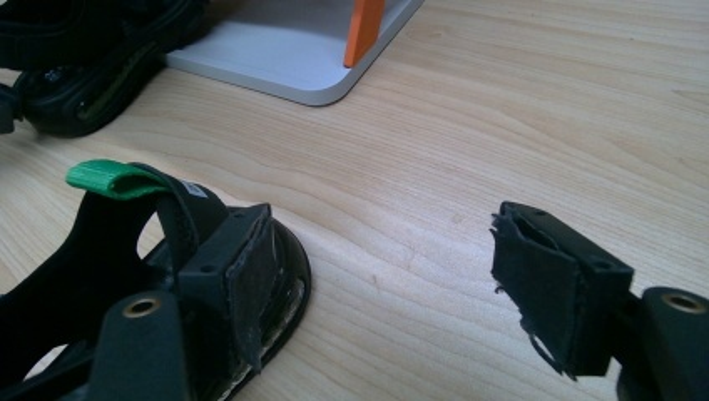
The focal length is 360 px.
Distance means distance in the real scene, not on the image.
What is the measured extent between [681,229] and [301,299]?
0.583 ft

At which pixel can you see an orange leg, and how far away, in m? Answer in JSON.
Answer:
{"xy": [363, 29], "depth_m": 0.239}

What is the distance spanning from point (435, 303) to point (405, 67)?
0.17 metres

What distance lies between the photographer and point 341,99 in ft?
0.82

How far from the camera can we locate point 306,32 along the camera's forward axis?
0.926 feet

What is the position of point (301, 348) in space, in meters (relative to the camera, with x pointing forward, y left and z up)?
(0.159, 0.022, -0.064)

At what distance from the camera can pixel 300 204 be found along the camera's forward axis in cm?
20.3

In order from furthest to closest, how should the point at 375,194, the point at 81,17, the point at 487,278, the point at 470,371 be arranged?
the point at 81,17 → the point at 375,194 → the point at 487,278 → the point at 470,371

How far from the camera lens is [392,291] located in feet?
0.55

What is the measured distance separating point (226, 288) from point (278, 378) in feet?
0.34

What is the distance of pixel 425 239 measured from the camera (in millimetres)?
181

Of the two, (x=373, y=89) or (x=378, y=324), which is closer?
(x=378, y=324)

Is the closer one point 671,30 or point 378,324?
point 378,324

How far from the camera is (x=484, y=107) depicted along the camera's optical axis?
227 millimetres

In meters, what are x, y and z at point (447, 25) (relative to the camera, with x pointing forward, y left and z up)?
(0.283, -0.074, 0.138)

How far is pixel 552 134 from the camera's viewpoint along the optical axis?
0.21 metres

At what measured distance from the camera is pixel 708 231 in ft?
0.54

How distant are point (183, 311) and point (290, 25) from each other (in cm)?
27.8
